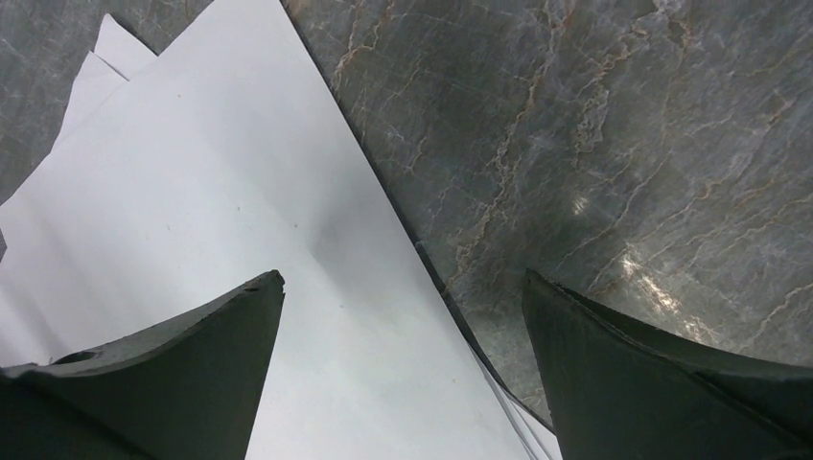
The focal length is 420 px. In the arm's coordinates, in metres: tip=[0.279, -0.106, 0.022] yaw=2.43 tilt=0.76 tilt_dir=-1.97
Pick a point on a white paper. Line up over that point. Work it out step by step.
White paper: pixel (216, 189)
Where the gripper would land: (413, 268)
Error right in the image ~ -0.090 m
Error up in the image ~ 0.031 m
Image right, in the arm's axes = (cos(yaw), sin(yaw)) = (cos(2.43), sin(2.43)) = (-0.757, 0.653)
Image up, in the arm's axes = (-sin(yaw), cos(yaw)) = (-0.653, -0.757)
Move = error right * image right + error up * image up = -0.090 * (-0.757, 0.653) + 0.031 * (-0.653, -0.757) = (0.048, -0.082) m
Target = tip + move = (0.279, -0.106) + (0.048, -0.082) = (0.327, -0.188) m
Distance to move = sqrt(0.048**2 + (-0.082)**2) = 0.095 m
Lined up to begin with (within 0.02 m)? 0.095 >= 0.02, so no
